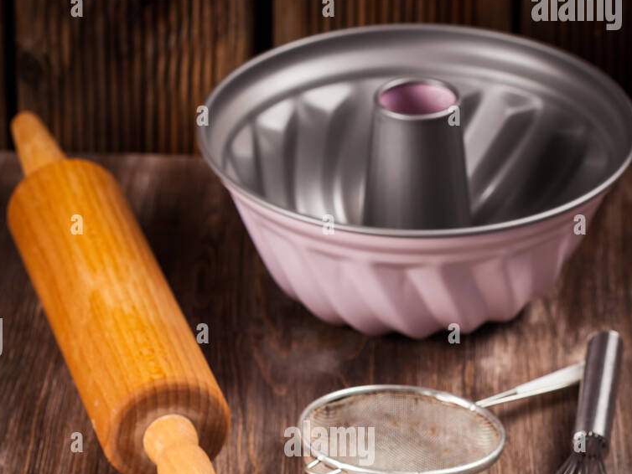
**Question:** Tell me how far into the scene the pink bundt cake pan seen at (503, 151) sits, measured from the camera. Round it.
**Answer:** About 117 cm.

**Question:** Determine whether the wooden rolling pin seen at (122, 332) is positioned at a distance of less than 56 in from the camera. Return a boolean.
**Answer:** True

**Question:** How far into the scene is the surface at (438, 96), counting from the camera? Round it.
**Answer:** About 108 cm.

